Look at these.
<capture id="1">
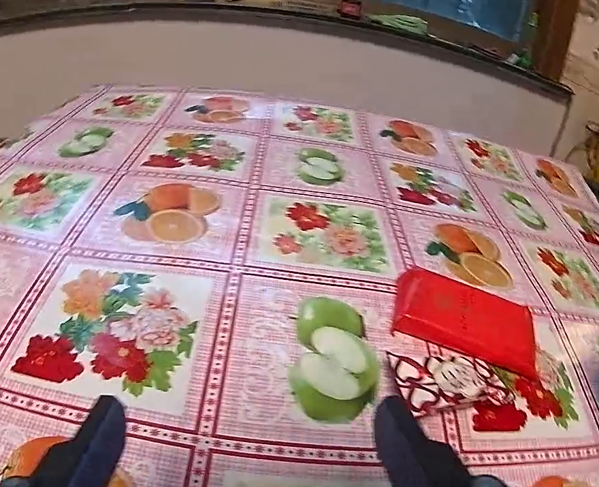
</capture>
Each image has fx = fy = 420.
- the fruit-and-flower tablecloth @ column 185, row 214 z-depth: 30.9 centimeters
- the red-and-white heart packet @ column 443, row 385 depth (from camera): 19.5 centimeters
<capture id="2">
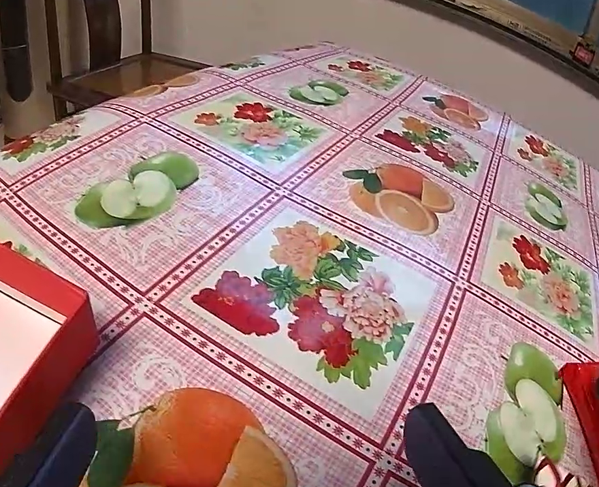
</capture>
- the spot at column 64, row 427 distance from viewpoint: 8.1 centimeters
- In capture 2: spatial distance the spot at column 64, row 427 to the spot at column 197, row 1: 155.5 centimeters
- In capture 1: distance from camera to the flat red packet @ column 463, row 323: 23.3 centimeters
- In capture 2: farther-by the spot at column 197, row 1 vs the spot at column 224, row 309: 111.7 centimeters
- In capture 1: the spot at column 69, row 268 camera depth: 24.1 centimeters
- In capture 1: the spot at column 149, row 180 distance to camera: 34.8 centimeters
